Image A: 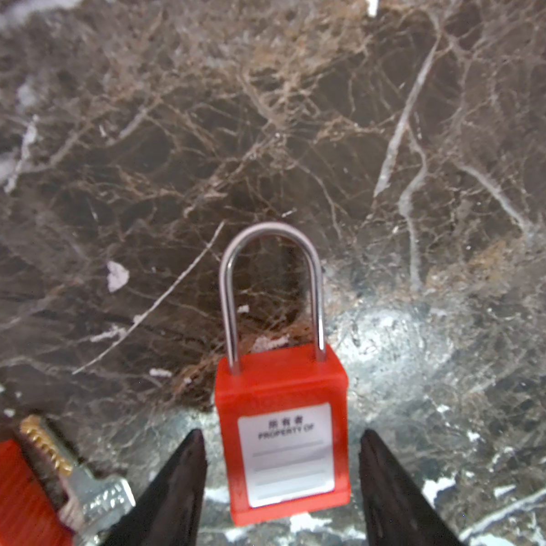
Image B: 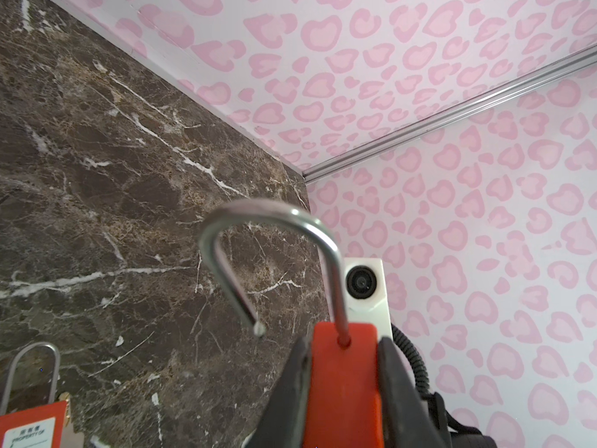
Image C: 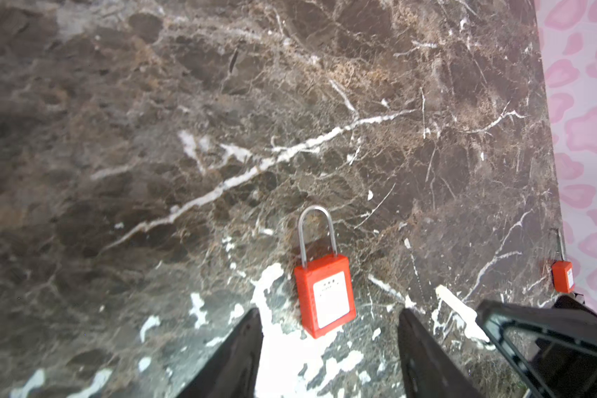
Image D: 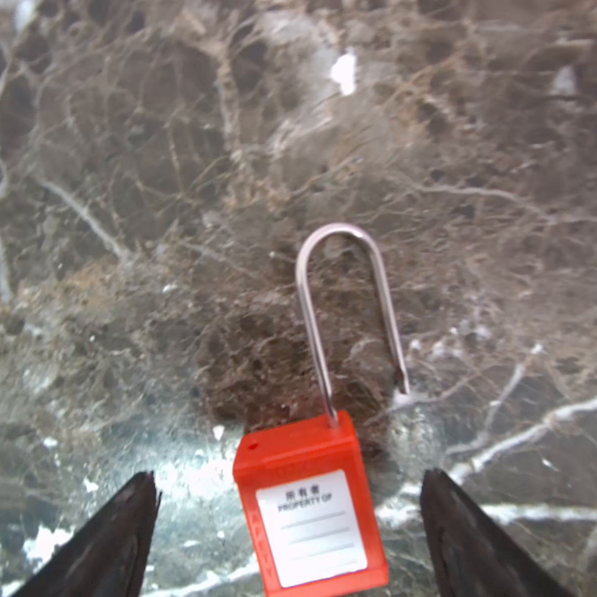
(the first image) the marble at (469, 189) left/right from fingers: 7 centimetres right.
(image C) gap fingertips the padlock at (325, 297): 8 centimetres.
